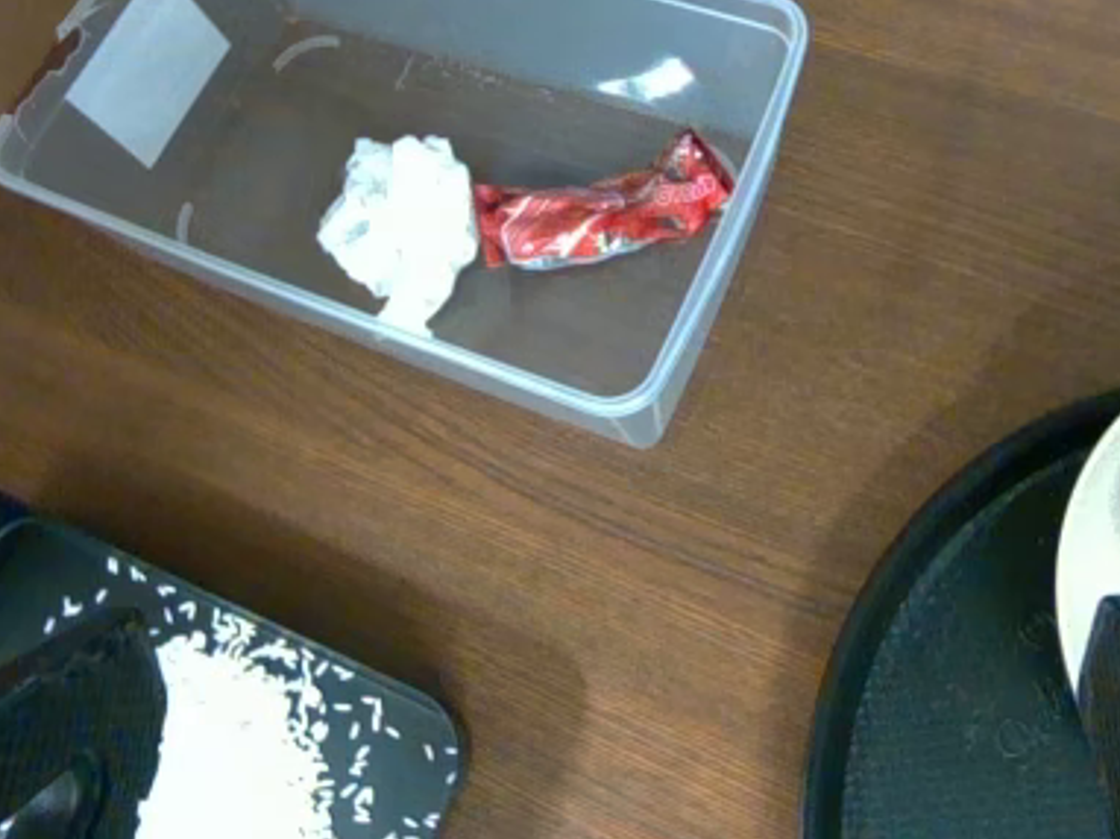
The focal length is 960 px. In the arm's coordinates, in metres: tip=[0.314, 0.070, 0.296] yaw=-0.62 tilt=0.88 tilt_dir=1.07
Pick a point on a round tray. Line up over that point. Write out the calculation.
Round tray: at (951, 752)
Where the gripper would land: (729, 715)
Offset right in the picture ~ 0.083 m
Offset up in the picture ~ -0.013 m
Picture right, in the arm's axes = (cos(yaw), sin(yaw)) = (cos(-0.62), sin(-0.62)) = (0.814, -0.581)
Picture up, in the arm's axes = (-sin(yaw), cos(yaw)) = (0.581, 0.814)
Move = offset right * picture right + offset up * picture up = 0.083 * (0.814, -0.581) + (-0.013) * (0.581, 0.814) = (0.060, -0.059) m
Goal = tip + move = (0.314, 0.070) + (0.060, -0.059) = (0.374, 0.011) m
Distance to move = sqrt(0.060**2 + (-0.059)**2) = 0.084 m
Lined up already (within 0.02 m)? 0.084 >= 0.02, so no
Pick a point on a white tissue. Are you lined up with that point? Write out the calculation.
White tissue: at (397, 236)
Where the gripper would land: (729, 715)
Offset right in the picture ~ -0.142 m
Offset up in the picture ~ 0.199 m
Picture right, in the arm's axes = (cos(yaw), sin(yaw)) = (cos(-0.62), sin(-0.62)) = (0.814, -0.581)
Picture up, in the arm's axes = (-sin(yaw), cos(yaw)) = (0.581, 0.814)
Move = offset right * picture right + offset up * picture up = -0.142 * (0.814, -0.581) + 0.199 * (0.581, 0.814) = (0.000, 0.244) m
Goal = tip + move = (0.314, 0.070) + (0.000, 0.244) = (0.314, 0.314) m
Distance to move = sqrt(0.000**2 + 0.244**2) = 0.244 m
Lined up (within 0.02 m)? 0.244 >= 0.02, so no
